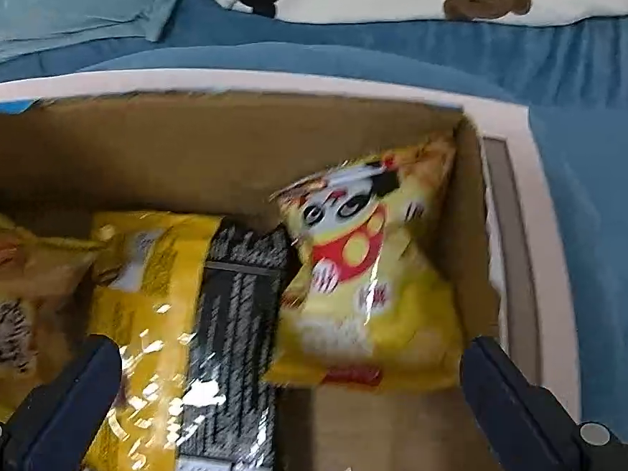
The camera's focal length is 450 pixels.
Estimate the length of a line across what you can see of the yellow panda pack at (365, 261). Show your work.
Actual size ~ 8.6 cm
Endpoints: (363, 387), (368, 156)
Apparent size = sqrt((368 - 363)**2 + (387 - 156)**2) = 231 px
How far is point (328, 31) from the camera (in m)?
0.675
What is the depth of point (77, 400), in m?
0.080
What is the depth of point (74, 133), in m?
0.152
